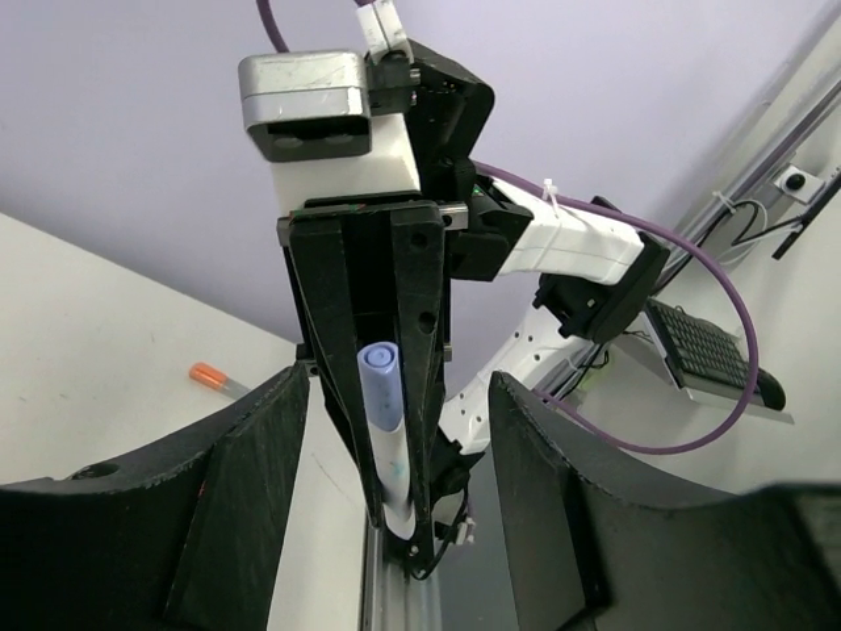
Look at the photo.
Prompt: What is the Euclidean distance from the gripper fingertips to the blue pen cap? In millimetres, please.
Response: Approx. 8mm.

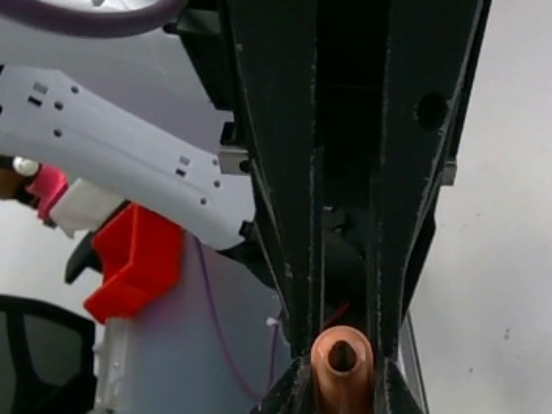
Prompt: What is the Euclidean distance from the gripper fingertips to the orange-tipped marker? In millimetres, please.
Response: Approx. 12mm.

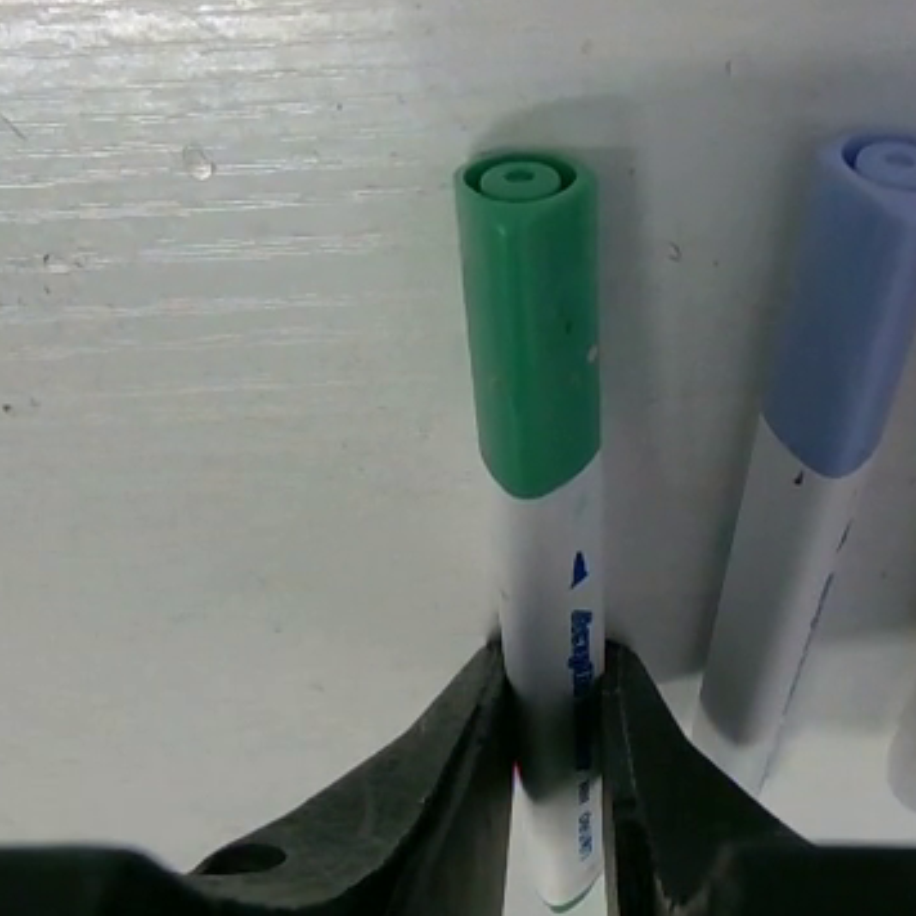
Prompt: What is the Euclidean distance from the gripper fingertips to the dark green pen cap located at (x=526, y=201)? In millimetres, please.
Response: Approx. 82mm.

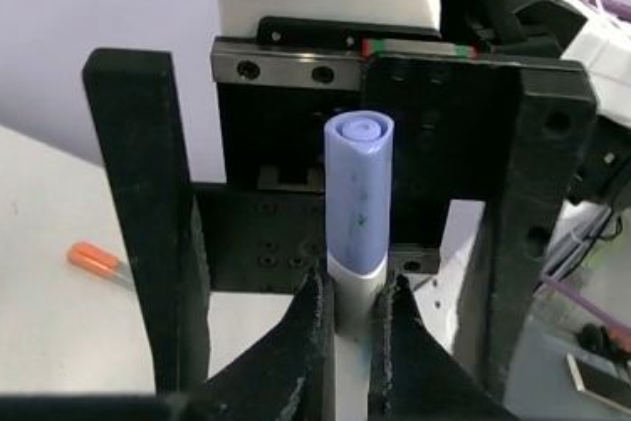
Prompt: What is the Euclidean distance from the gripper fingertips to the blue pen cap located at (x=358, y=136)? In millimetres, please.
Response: Approx. 43mm.

